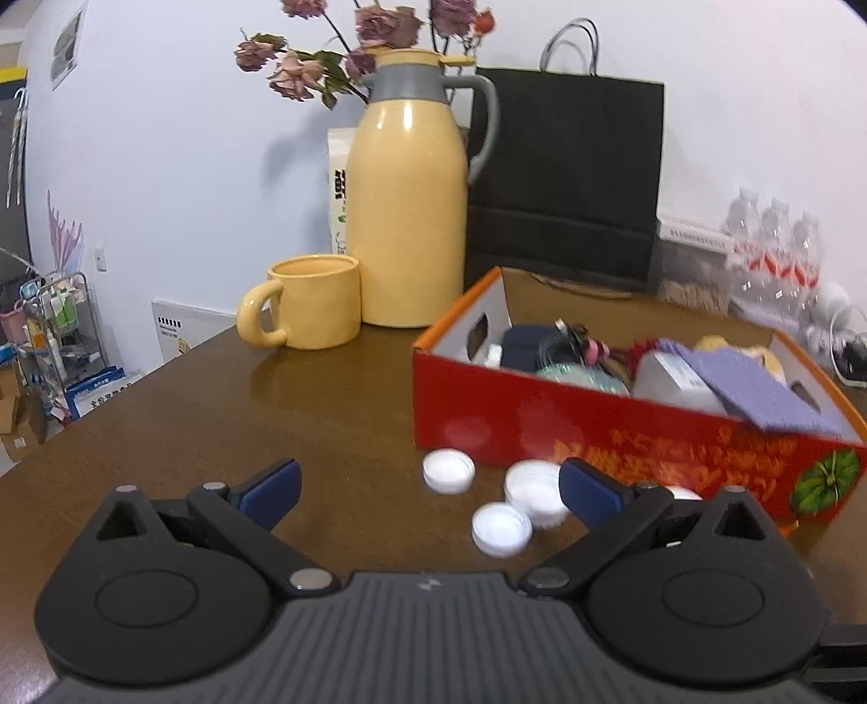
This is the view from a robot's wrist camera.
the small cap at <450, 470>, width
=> Maybe 2.9cm.
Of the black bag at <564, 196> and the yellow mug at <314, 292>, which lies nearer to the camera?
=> Closer: the yellow mug
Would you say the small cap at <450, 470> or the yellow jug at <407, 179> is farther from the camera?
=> Probably the yellow jug.
